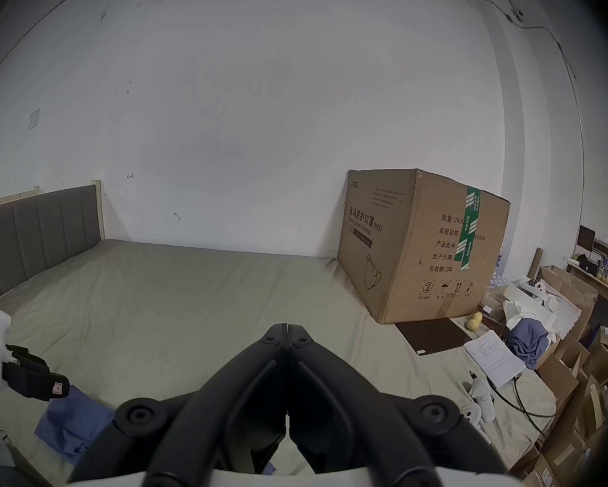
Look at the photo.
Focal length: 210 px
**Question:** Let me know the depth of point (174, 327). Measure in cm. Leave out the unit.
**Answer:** 48.2

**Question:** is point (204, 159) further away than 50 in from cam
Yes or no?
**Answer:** no

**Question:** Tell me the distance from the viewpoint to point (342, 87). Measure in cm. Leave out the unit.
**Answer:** 94.1

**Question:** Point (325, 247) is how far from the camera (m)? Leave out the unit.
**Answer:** 1.215

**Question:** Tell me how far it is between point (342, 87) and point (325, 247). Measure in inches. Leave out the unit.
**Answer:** 35.7

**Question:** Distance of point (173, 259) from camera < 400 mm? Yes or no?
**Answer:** no

